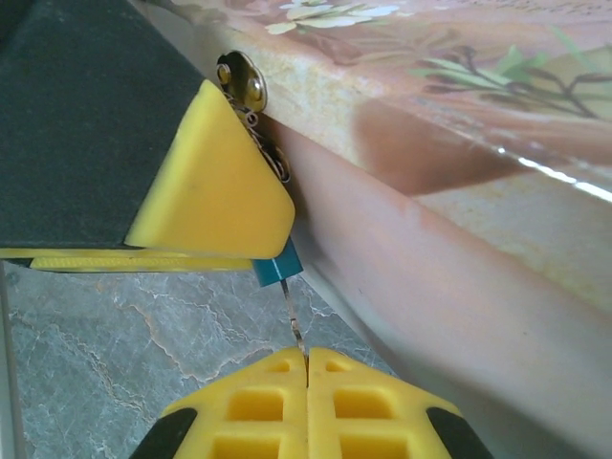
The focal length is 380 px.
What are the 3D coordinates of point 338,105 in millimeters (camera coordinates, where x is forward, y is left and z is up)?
(66, -5, 21)

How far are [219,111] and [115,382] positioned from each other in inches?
9.12

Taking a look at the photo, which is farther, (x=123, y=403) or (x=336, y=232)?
(x=123, y=403)

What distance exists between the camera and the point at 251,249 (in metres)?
0.085

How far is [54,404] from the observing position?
0.249 meters

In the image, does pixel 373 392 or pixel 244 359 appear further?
pixel 244 359

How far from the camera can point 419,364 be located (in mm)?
95

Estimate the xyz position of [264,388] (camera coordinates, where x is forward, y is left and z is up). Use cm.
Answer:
(7.2, 0.9, -3.1)

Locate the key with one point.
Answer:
(294, 325)

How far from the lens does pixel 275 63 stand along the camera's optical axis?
75 millimetres

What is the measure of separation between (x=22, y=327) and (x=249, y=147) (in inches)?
13.19

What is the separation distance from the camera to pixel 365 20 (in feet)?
0.256

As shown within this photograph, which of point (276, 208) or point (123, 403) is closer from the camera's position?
point (276, 208)

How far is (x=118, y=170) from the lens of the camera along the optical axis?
6.4 cm

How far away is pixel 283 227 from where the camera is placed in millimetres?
93

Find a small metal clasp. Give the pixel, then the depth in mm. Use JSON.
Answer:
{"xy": [241, 81], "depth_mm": 89}

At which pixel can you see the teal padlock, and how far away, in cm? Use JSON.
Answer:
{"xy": [275, 271], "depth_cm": 9.6}

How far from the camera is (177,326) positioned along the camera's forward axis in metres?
0.239

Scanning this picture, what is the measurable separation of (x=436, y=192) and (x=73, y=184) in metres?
0.058

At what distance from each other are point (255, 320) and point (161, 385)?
0.070m
